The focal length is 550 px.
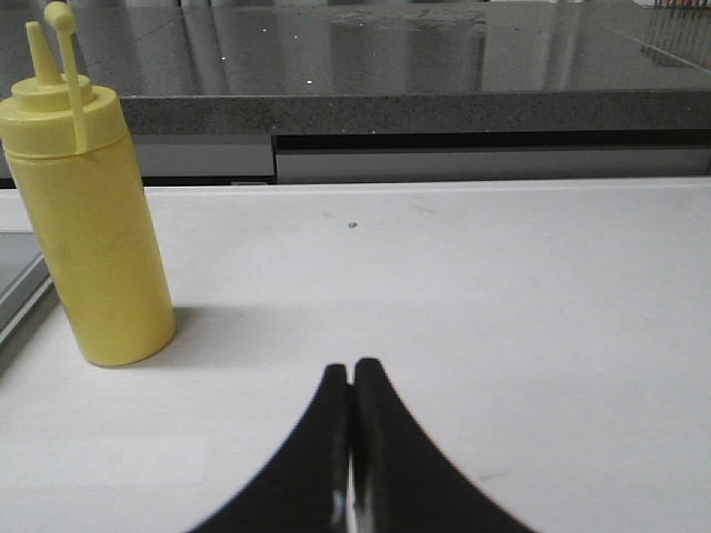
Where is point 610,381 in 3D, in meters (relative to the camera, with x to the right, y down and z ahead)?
(0.156, 0.077, 0.332)

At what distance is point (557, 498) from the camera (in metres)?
0.267

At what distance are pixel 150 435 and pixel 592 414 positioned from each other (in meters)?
0.247

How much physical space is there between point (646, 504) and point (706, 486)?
3.5 cm

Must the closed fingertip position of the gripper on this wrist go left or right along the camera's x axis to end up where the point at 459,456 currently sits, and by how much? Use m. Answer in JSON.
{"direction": "right", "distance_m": 0.053}

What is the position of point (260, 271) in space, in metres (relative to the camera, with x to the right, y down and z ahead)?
(-0.074, 0.014, 0.444)

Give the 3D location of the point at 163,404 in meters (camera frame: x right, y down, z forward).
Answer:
(-0.110, 0.088, 0.322)

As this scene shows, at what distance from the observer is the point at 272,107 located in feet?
1.744

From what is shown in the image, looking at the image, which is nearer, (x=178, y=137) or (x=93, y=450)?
(x=93, y=450)

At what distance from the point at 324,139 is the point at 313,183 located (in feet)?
0.160

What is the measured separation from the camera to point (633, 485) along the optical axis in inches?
10.68

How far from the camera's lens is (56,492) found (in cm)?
27.5

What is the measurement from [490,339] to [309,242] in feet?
0.608

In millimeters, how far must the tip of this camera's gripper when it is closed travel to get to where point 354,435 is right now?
26

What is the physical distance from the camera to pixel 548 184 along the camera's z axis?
57.0 centimetres

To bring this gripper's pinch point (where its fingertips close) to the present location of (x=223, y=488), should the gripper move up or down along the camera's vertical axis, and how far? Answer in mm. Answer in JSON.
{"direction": "down", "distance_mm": 85}

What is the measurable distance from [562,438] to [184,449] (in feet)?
0.667

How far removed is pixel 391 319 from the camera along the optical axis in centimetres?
38.7

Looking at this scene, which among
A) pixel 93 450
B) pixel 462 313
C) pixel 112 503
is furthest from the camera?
pixel 462 313

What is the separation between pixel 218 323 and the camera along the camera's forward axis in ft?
1.270

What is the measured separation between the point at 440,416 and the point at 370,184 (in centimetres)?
31.7

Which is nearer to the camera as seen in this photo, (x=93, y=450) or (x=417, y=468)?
(x=417, y=468)

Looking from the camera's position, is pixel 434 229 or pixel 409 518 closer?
pixel 409 518

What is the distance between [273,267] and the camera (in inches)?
17.66

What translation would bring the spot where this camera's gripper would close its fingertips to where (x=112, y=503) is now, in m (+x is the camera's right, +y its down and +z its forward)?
(-0.120, 0.090, 0.153)

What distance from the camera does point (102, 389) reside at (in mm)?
334

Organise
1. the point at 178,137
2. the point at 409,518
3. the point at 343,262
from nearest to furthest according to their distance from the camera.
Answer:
the point at 409,518
the point at 343,262
the point at 178,137
